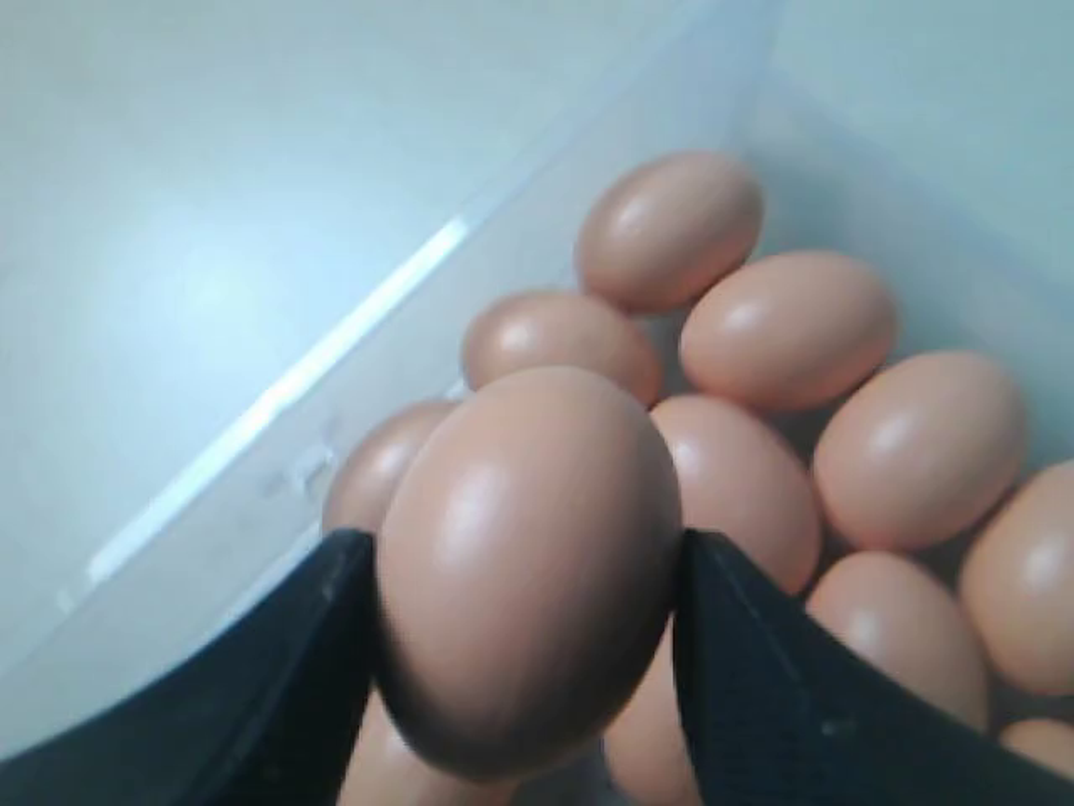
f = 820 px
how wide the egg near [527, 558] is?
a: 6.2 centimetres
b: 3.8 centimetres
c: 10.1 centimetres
b: 3.8 centimetres

